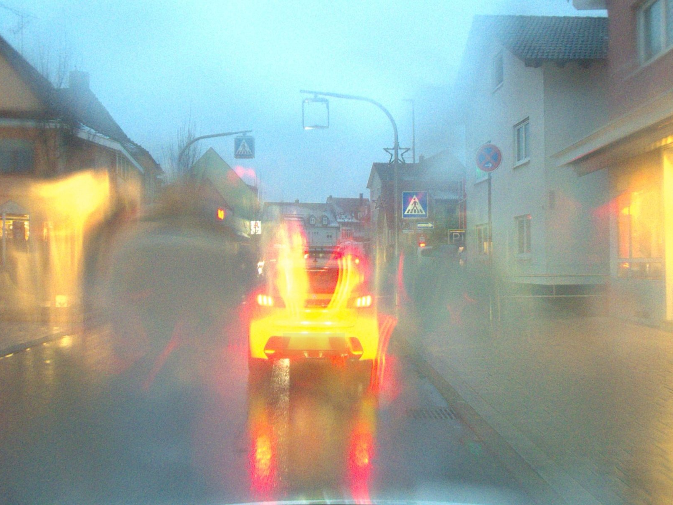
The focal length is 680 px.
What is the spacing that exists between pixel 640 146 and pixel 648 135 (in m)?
0.41

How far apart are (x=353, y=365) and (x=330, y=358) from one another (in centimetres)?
30

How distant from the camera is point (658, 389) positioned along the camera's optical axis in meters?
7.09

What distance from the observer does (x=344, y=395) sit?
801cm

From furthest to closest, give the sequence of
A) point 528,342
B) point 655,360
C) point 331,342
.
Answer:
point 528,342, point 655,360, point 331,342

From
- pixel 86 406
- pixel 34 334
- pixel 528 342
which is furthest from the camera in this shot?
pixel 34 334

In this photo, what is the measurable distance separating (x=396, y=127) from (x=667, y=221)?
946 cm

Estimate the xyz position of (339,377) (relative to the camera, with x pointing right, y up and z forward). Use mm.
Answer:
(38, -1413, 8048)

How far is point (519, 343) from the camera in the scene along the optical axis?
434 inches

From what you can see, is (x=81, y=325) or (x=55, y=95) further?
(x=55, y=95)

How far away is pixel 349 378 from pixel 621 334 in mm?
5589

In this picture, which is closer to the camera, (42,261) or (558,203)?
(558,203)

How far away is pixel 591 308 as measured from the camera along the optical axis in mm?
17600

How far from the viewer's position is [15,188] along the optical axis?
31.3m

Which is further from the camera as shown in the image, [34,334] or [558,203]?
[558,203]

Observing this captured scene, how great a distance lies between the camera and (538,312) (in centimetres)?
1683

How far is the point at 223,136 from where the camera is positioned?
2619 cm

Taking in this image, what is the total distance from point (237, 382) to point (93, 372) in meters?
2.30

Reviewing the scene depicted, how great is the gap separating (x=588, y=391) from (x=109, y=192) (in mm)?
28364

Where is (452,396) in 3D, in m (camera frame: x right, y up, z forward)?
(1.26, -1.49, 7.40)

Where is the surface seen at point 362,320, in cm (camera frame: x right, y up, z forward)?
(32, -79, 826)

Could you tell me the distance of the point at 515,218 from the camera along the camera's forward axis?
2156 cm

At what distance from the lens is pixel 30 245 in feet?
103
